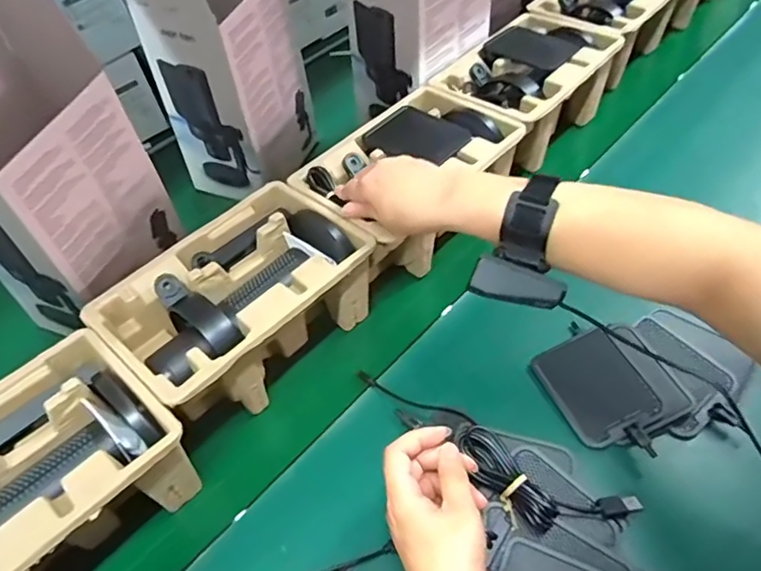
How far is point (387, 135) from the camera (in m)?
0.557
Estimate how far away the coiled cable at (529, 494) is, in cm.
41.7
